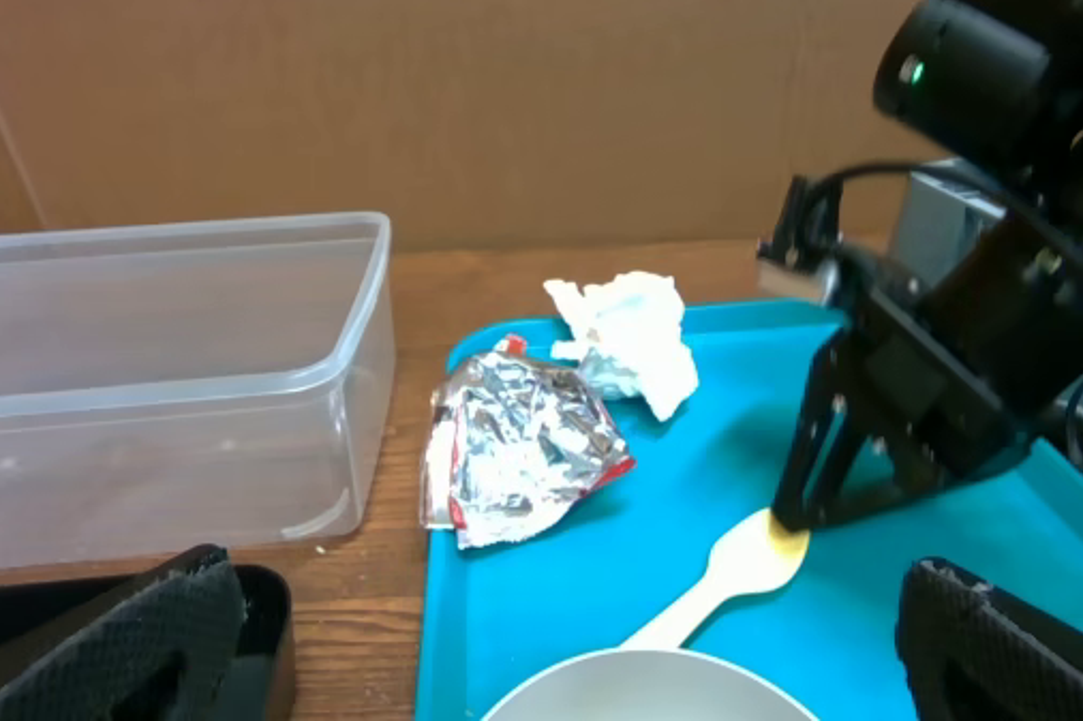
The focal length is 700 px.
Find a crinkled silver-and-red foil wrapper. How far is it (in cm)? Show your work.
Pixel: (523, 454)
Opposite edges: (423, 504), (586, 387)
Size in pixels = sqrt((586 - 423)^2 + (504 - 387)^2) = 201 px
True size: about 9.3 cm
Distance = focal length * true size / size in pixels = 700 * 9.3 / 201 = 32.4 cm
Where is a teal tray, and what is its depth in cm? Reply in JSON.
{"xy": [538, 602], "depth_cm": 29.0}
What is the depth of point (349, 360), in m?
0.282
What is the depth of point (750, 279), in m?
0.553
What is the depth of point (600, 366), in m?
0.378
